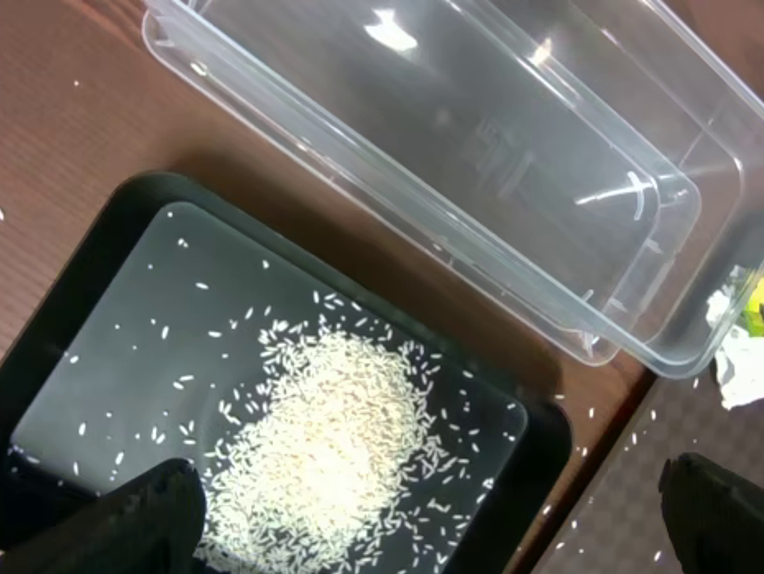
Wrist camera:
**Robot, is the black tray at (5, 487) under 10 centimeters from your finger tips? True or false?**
false

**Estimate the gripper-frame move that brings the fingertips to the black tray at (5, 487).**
left: 20.9 centimeters / down: 12.8 centimeters / forward: 12.2 centimeters

